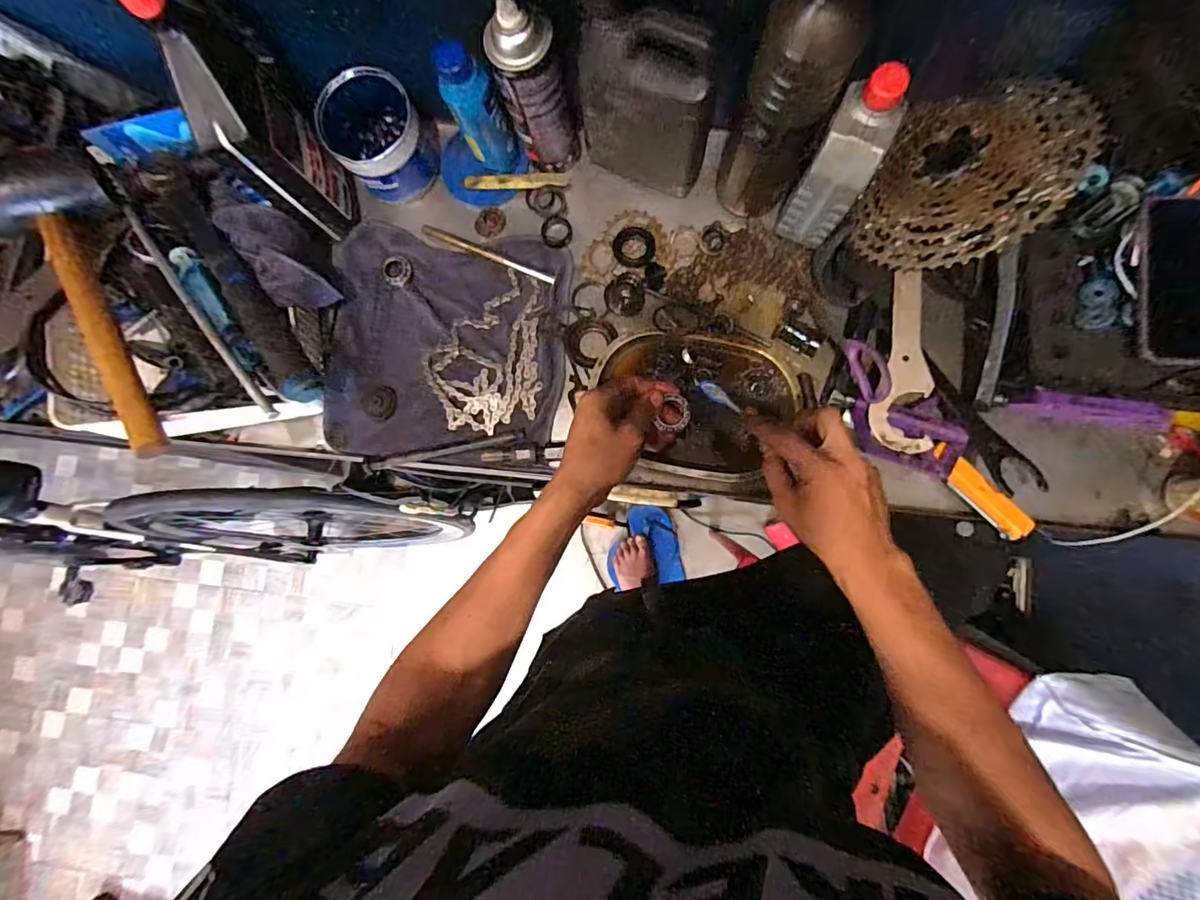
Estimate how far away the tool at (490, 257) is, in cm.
60.8
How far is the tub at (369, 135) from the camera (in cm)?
58.1
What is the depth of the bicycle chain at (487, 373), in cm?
59.1
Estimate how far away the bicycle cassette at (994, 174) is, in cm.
48.5
